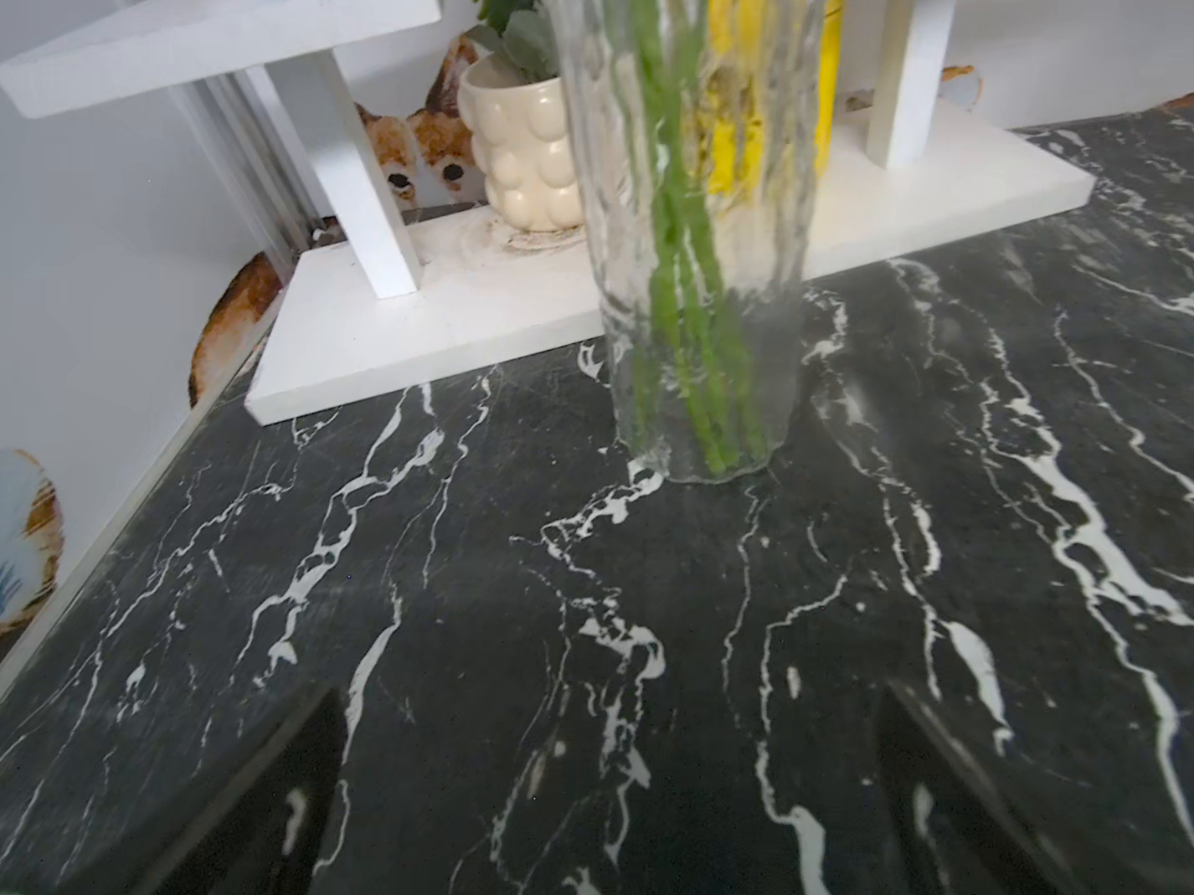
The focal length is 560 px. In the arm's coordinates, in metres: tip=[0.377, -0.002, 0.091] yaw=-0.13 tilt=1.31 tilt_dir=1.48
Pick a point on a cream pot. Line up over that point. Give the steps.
Cream pot: at (527, 155)
Spot straight below the gripper: (656, 838)
Gap right in the picture ~ -0.052 m
Gap up in the picture ~ 0.290 m
Picture right, in the arm's axes = (cos(yaw), sin(yaw)) = (cos(-0.13), sin(-0.13)) = (0.992, -0.130)
Picture up, in the arm's axes = (-sin(yaw), cos(yaw)) = (0.130, 0.992)
Move = gap right * picture right + gap up * picture up = -0.052 * (0.992, -0.130) + 0.290 * (0.130, 0.992) = (-0.014, 0.294) m
Goal = tip + move = (0.377, -0.002) + (-0.014, 0.294) = (0.363, 0.292) m
Length of the move = sqrt((-0.014)**2 + 0.294**2) = 0.294 m
Lined up before the move (within 0.02 m)? 0.294 >= 0.02, so no
